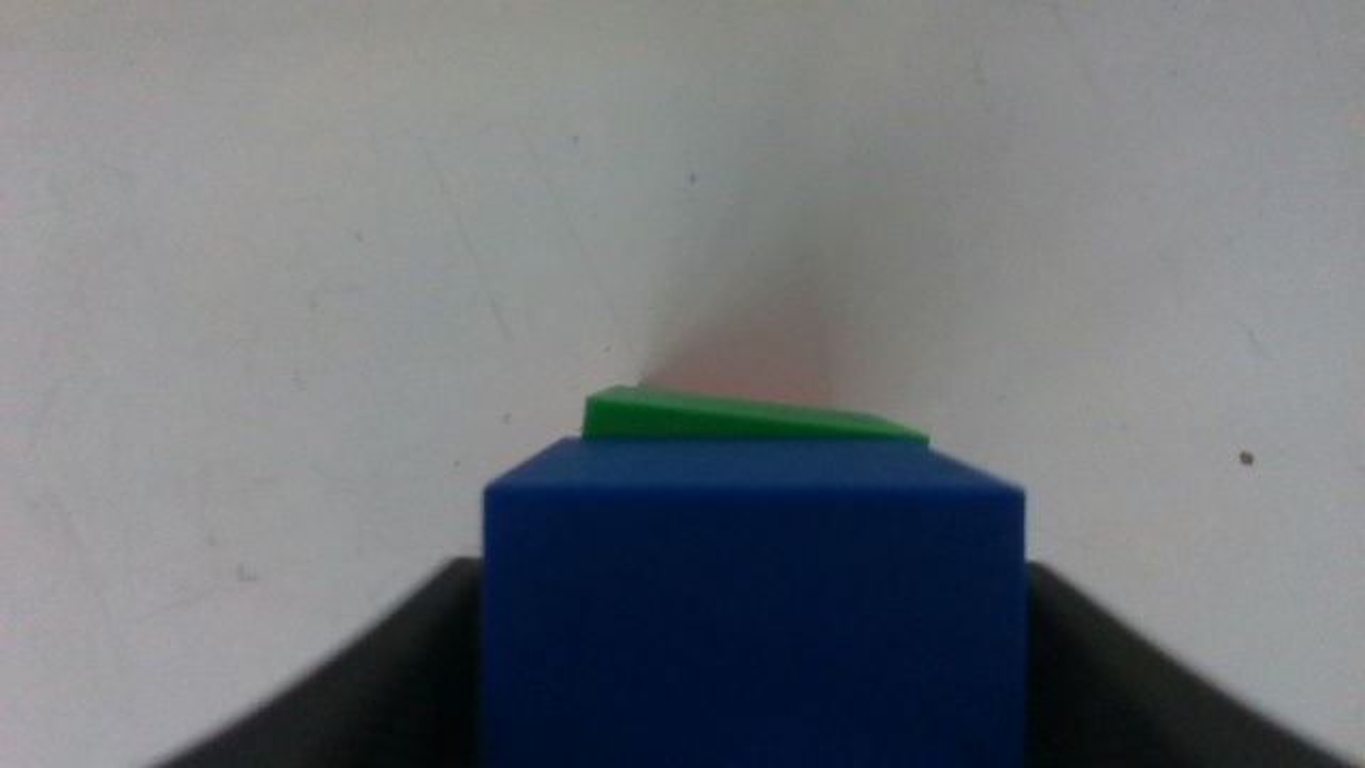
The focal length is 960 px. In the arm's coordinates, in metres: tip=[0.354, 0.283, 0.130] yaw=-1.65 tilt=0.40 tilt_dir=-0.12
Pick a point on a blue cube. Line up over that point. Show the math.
Blue cube: at (751, 621)
Going straight down, the gripper lands at: (727, 649)
Error right in the image ≈ 0.002 m
Error up in the image ≈ 0.006 m
Image right, in the arm's axes = (cos(yaw), sin(yaw)) = (cos(-1.65), sin(-1.65)) = (-0.079, -0.997)
Image up, in the arm's axes = (-sin(yaw), cos(yaw)) = (0.997, -0.079)
Move = error right × image right + error up × image up = 0.002 × (-0.079, -0.997) + 0.006 × (0.997, -0.079) = (0.006, -0.002) m
New position = tip + move = (0.354, 0.283) + (0.006, -0.002) = (0.360, 0.281) m
Length of the move = √(0.006² + (-0.002)²) = 0.006 m
Lined up before moving (within 0.02 m)? 0.006 < 0.02, so yes
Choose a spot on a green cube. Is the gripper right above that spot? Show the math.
Green cube: at (747, 417)
Going straight down, the gripper lands at: (727, 649)
Error right in the image ≈ 0.011 m
Error up in the image ≈ 0.031 m
Image right, in the arm's axes = (cos(yaw), sin(yaw)) = (cos(-1.65), sin(-1.65)) = (-0.079, -0.997)
Image up, in the arm's axes = (-sin(yaw), cos(yaw)) = (0.997, -0.079)
Move = error right × image right + error up × image up = 0.011 × (-0.079, -0.997) + 0.031 × (0.997, -0.079) = (0.030, -0.013) m
New position = tip + move = (0.354, 0.283) + (0.030, -0.013) = (0.384, 0.270) m
Length of the move = √(0.030² + (-0.013)²) = 0.033 m
Lined up (within 0.02 m)? 0.033 ≥ 0.02, so no
